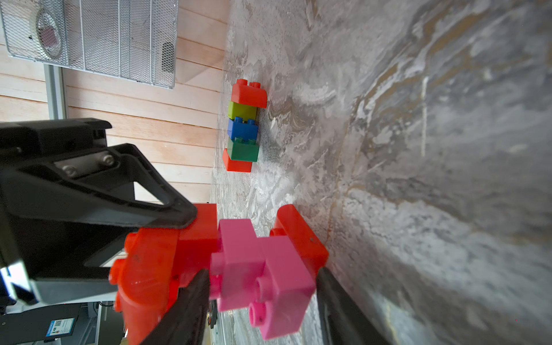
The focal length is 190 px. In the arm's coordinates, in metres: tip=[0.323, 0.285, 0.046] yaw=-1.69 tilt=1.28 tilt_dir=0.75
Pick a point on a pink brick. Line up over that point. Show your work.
Pink brick: at (286, 285)
Where the gripper would land: (266, 280)
Gap right in the picture ≈ 0.014 m
Gap up in the picture ≈ 0.002 m
Picture right, in the arm's axes = (cos(yaw), sin(yaw)) = (cos(-1.69), sin(-1.69)) = (-0.119, -0.993)
Picture up, in the arm's axes = (-sin(yaw), cos(yaw)) = (0.993, -0.119)
Move = gap right * picture right + gap up * picture up = 0.014 * (-0.119, -0.993) + 0.002 * (0.993, -0.119) = (0.000, -0.014) m
Goal = tip + move = (0.323, 0.285) + (0.000, -0.014) = (0.323, 0.271) m
Distance to move = sqrt(0.000^2 + (-0.014)^2) = 0.014 m
Lined up already (within 0.02 m)? 0.014 < 0.02, so yes
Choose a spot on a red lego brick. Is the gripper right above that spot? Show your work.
Red lego brick: at (248, 95)
Where the gripper would land: (266, 280)
Gap right in the picture ≈ -0.087 m
Gap up in the picture ≈ 0.146 m
Picture right, in the arm's axes = (cos(yaw), sin(yaw)) = (cos(-1.69), sin(-1.69)) = (-0.119, -0.993)
Picture up, in the arm's axes = (-sin(yaw), cos(yaw)) = (0.993, -0.119)
Move = gap right * picture right + gap up * picture up = -0.087 * (-0.119, -0.993) + 0.146 * (0.993, -0.119) = (0.155, 0.069) m
Goal = tip + move = (0.323, 0.285) + (0.155, 0.069) = (0.478, 0.354) m
Distance to move = sqrt(0.155^2 + 0.069^2) = 0.170 m
Lined up (within 0.02 m)? 0.170 >= 0.02, so no
